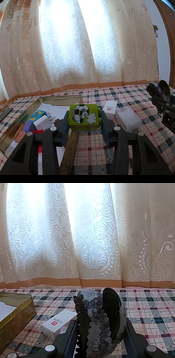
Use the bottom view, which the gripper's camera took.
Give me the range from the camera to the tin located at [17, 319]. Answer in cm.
24.0

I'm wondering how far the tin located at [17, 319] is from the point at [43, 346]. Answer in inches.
3.4

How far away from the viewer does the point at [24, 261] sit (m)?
0.486

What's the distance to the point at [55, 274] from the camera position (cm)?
48.3

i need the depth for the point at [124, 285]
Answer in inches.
17.9

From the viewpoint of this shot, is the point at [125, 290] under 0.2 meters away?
No

